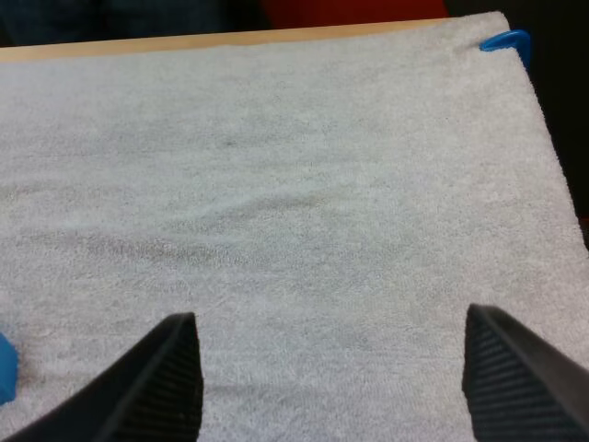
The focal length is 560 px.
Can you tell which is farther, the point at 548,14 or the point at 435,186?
the point at 548,14

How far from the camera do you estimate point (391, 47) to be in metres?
0.648

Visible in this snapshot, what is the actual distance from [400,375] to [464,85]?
0.341m

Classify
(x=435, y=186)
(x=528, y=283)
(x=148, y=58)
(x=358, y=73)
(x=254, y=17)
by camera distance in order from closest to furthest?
1. (x=528, y=283)
2. (x=435, y=186)
3. (x=358, y=73)
4. (x=148, y=58)
5. (x=254, y=17)

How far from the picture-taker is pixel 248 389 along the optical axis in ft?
1.207

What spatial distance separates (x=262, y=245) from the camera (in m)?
0.456

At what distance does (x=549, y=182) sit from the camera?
1.544 feet

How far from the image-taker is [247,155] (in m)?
0.540

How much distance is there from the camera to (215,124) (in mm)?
581

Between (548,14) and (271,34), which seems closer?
(271,34)

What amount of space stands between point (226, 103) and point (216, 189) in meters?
0.138

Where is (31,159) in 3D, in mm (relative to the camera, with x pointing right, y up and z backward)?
(-272, 71, -571)

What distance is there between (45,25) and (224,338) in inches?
24.42

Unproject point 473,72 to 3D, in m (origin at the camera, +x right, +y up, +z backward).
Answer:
(0.182, 0.166, -0.595)

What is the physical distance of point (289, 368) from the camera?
1.232ft

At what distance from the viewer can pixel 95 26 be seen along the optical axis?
2.640ft

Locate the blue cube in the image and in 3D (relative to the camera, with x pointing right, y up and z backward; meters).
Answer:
(5, 367), at (-0.204, -0.095, -0.388)

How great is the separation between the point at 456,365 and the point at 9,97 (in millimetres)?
586
